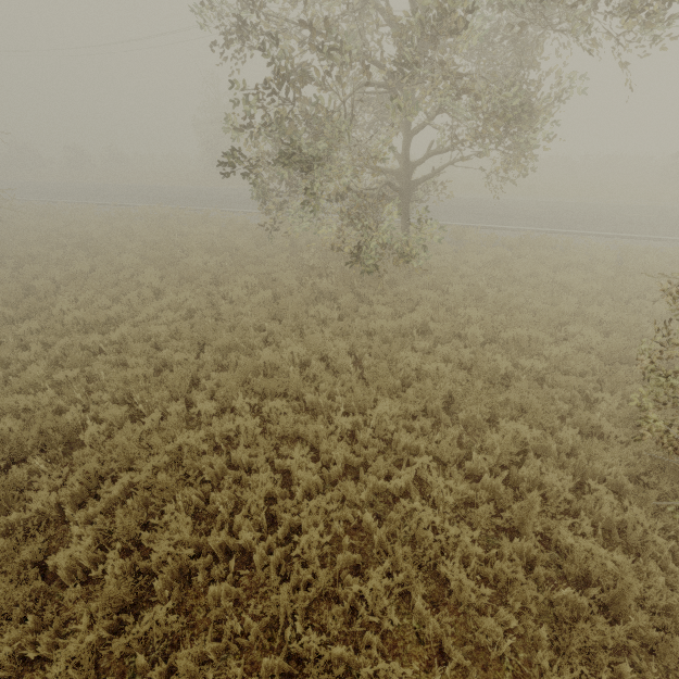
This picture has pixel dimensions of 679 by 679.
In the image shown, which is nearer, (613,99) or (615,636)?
(615,636)

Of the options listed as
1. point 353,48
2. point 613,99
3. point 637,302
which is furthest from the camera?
point 613,99

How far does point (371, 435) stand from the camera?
21.0ft

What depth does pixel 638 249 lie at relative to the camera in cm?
1368

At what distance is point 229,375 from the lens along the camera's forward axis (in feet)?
24.0

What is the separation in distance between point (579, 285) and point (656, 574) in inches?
337

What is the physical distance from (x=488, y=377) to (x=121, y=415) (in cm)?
735

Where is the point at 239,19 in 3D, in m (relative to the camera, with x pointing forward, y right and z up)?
(7.55, -2.17, 6.94)

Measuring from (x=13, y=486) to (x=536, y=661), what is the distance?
24.4 ft

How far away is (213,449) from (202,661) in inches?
117

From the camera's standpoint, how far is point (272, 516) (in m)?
5.11

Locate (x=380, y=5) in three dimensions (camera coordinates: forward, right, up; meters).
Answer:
(8.32, 0.98, 7.93)

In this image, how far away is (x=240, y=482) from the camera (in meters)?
5.53

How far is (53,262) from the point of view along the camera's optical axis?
1371 cm

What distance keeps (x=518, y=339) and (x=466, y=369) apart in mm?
1782

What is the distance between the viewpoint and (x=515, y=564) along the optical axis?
4.31 meters

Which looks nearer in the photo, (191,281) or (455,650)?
(455,650)

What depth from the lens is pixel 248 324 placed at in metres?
9.53

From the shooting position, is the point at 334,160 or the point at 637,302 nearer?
the point at 334,160

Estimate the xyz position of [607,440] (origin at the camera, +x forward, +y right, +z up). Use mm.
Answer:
(6016, 4627, -1747)

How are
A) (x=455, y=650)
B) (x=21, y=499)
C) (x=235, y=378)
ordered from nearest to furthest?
(x=455, y=650) < (x=21, y=499) < (x=235, y=378)
